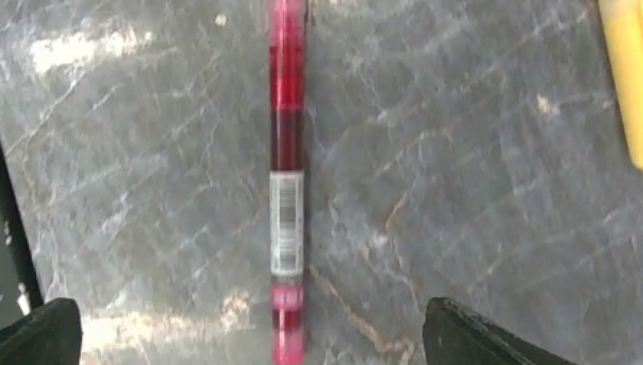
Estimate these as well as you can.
Can you tell if the spot at pixel (x=433, y=41) is more than 14 cm away from the camera?
yes
How far from the camera would you say the spot at pixel (x=479, y=251) is? Report lengths in cm.
18.6
What's the z-distance of the spot at pixel (x=133, y=192) from the camera? Report lengths in cm.
18.8
Estimate the camera's range to the spot at pixel (x=534, y=87). Report lengths in cm.
18.1
How far from the spot at pixel (x=561, y=111) is the spot at pixel (x=433, y=41)? Report lengths in cm.
4.0
How far apart, point to point, are the spot at pixel (x=133, y=192) and the spot at pixel (x=293, y=271)? Report lengths in cm.
5.5
How far away from the viewer does the spot at pixel (x=561, y=111) sit? Report lengths in cm.
18.1
